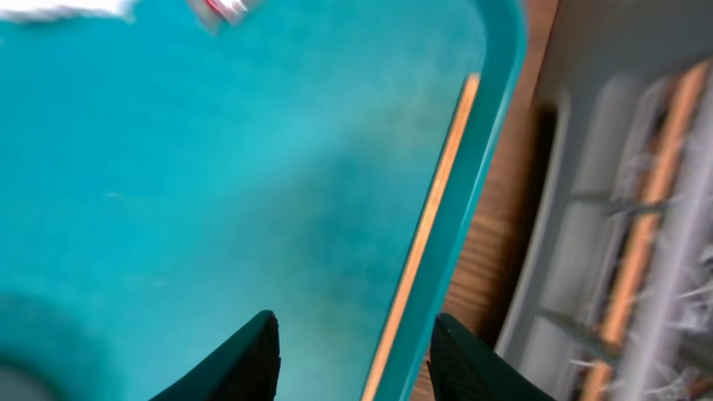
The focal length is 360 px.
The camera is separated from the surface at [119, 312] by 209 mm.
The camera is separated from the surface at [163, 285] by 208 mm.
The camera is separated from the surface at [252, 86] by 198 mm.
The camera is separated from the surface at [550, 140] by 201 mm.
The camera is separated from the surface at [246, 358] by 70 mm.
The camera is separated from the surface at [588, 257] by 147 mm.
